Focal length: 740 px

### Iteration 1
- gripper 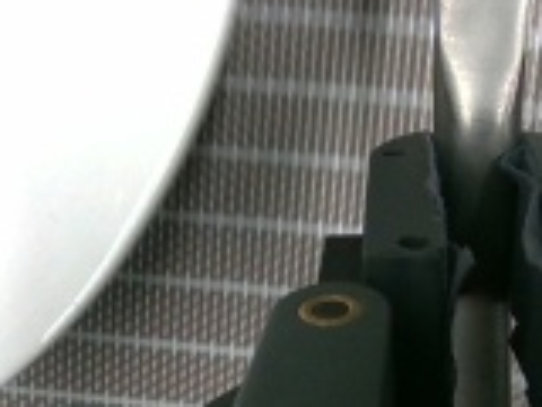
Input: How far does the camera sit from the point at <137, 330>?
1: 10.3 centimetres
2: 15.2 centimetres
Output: 2: 15.2 centimetres
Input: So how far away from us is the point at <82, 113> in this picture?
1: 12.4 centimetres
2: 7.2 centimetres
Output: 1: 12.4 centimetres
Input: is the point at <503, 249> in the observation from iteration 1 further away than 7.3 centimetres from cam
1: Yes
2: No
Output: 1: Yes

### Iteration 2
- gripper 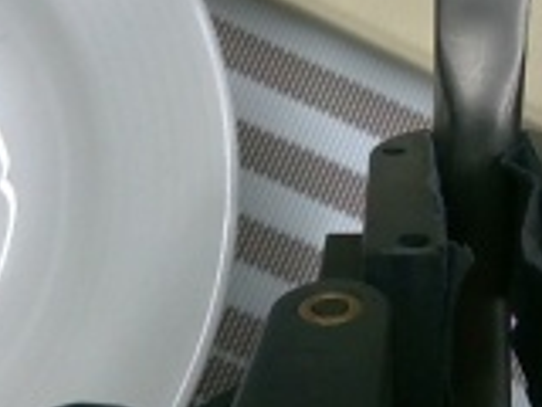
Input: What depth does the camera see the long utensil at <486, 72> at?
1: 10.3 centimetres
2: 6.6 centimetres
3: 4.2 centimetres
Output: 1: 10.3 centimetres
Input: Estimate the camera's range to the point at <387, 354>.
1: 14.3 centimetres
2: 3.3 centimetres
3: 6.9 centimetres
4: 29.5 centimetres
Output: 3: 6.9 centimetres

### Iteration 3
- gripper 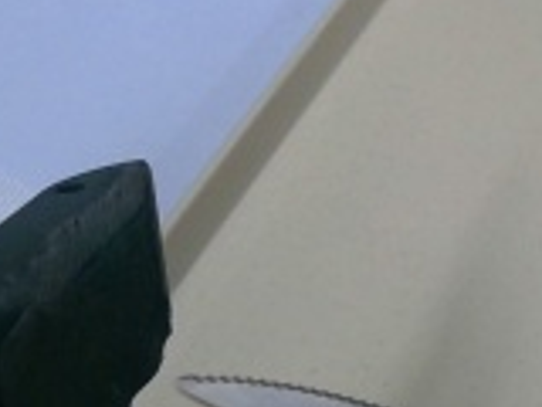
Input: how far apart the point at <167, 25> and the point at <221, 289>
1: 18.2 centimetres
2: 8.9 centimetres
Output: 2: 8.9 centimetres
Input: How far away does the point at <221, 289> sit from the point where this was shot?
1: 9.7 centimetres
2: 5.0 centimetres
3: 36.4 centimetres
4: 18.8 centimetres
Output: 4: 18.8 centimetres
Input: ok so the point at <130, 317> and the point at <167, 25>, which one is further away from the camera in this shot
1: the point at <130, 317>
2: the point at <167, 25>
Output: 2: the point at <167, 25>
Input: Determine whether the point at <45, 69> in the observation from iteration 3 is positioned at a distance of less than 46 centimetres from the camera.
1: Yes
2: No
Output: 1: Yes
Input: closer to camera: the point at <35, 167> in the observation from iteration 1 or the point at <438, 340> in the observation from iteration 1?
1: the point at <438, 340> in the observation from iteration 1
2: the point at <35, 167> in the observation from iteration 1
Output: 1: the point at <438, 340> in the observation from iteration 1
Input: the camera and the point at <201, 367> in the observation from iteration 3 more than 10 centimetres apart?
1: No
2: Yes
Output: 2: Yes
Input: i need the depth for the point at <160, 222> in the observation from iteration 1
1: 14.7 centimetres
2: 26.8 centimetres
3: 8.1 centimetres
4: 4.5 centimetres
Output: 1: 14.7 centimetres
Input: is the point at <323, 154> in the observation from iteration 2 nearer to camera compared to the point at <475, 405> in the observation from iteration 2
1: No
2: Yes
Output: 1: No
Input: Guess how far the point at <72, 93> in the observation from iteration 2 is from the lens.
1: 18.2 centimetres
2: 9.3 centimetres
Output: 1: 18.2 centimetres
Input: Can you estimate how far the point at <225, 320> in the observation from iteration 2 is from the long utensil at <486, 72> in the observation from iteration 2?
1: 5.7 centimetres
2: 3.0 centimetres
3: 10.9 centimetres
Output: 3: 10.9 centimetres
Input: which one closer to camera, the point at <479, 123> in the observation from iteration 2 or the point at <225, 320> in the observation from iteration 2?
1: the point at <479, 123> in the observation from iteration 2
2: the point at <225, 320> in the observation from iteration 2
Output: 1: the point at <479, 123> in the observation from iteration 2
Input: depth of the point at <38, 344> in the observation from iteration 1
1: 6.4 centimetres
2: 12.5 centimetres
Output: 2: 12.5 centimetres
